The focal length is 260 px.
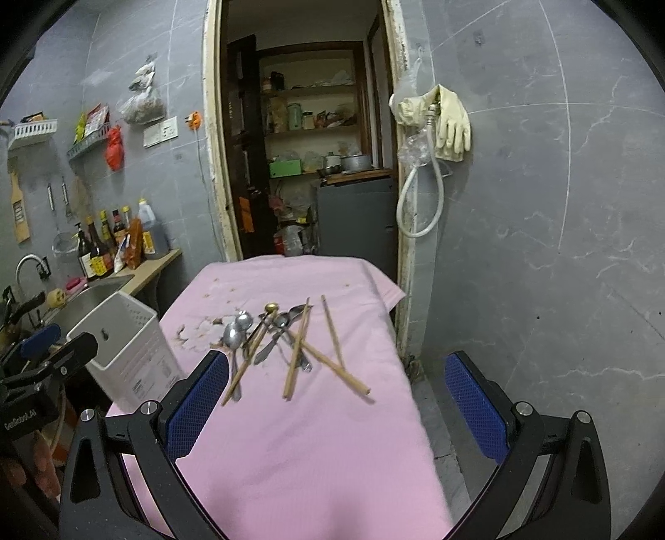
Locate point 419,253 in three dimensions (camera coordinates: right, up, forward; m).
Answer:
(0.349, 0.109, 1.004)

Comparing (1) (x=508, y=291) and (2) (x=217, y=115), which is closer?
(1) (x=508, y=291)

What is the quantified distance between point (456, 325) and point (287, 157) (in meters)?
1.786

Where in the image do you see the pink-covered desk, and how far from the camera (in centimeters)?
[290, 435], 26.2 centimeters

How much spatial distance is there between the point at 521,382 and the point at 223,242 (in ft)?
3.615

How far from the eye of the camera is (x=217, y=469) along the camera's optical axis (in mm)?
212

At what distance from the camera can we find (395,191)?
99.1 centimetres

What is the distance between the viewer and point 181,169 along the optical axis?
79.2cm

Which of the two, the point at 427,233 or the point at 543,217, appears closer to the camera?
the point at 543,217

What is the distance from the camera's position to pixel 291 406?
0.303 m

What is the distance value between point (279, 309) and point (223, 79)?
953 mm

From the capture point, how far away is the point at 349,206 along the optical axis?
4.164ft

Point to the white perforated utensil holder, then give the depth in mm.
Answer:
(128, 353), 210 mm

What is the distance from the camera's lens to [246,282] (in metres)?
0.604

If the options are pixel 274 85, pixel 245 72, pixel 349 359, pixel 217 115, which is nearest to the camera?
pixel 349 359

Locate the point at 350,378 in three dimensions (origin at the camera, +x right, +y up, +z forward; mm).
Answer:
(21, -125, 308)

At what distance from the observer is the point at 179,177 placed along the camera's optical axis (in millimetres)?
805

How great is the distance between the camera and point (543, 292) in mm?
410

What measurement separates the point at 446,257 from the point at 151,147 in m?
1.252
